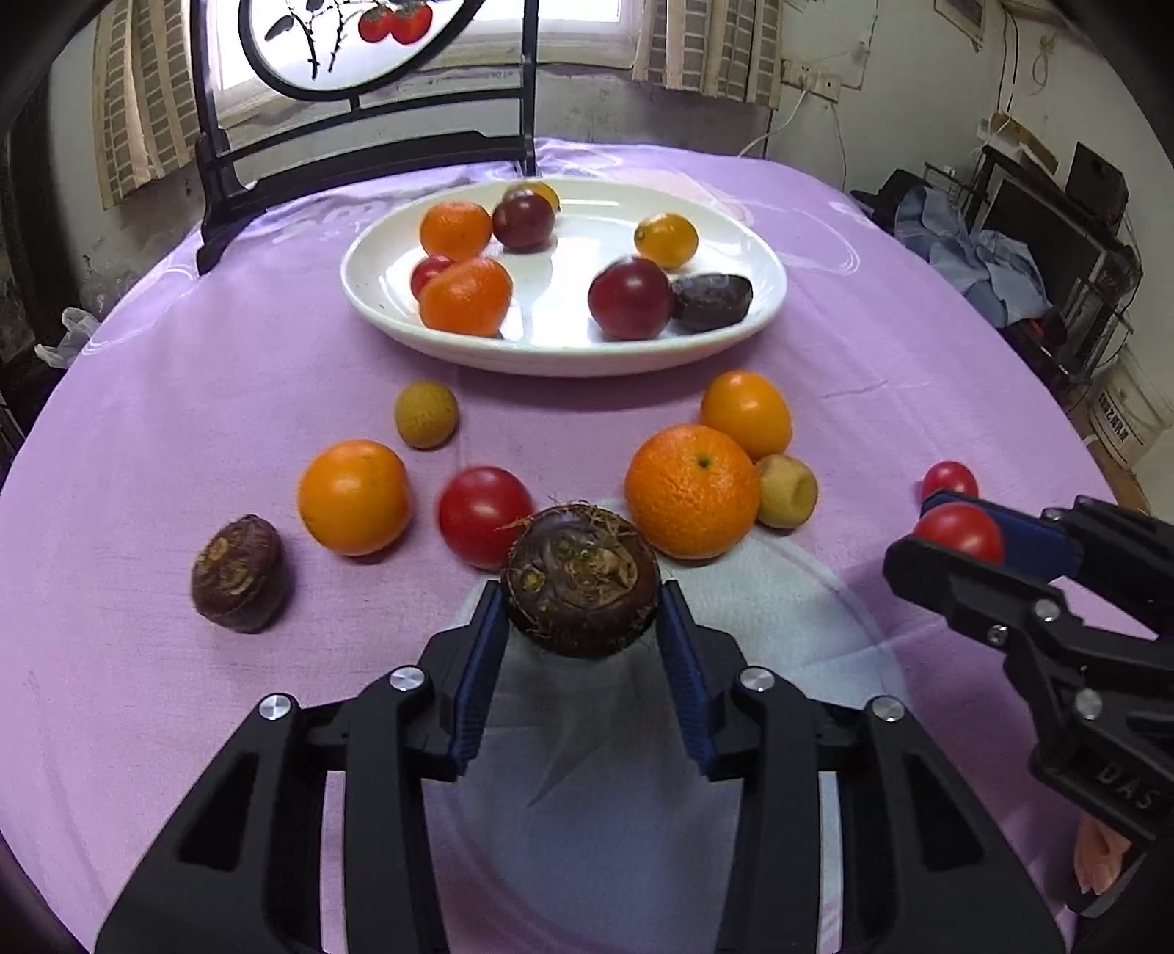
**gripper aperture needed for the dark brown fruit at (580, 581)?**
The dark brown fruit at (580, 581): about 39 mm.

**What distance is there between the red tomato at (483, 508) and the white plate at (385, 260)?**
The distance is about 201 mm.

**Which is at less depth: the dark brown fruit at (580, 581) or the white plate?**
The nearer one is the dark brown fruit.

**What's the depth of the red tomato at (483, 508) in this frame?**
Somewhere near 128 mm.

